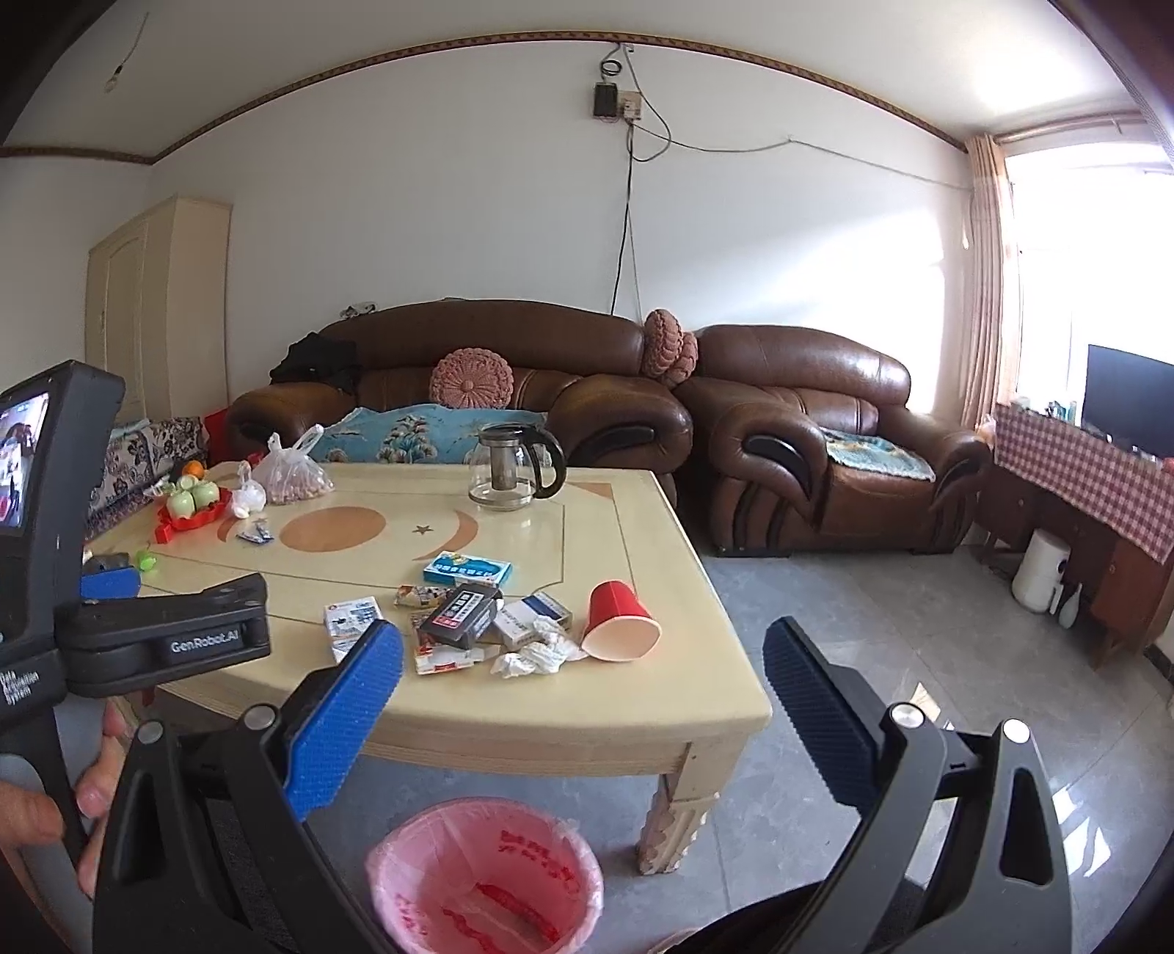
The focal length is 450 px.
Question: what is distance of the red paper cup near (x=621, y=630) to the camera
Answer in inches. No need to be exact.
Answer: 18 inches

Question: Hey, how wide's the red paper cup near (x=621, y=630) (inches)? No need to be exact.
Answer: 3 inches

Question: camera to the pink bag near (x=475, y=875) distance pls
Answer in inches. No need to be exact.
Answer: 19 inches

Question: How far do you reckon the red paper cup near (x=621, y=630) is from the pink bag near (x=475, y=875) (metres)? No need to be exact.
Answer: 0.49 metres

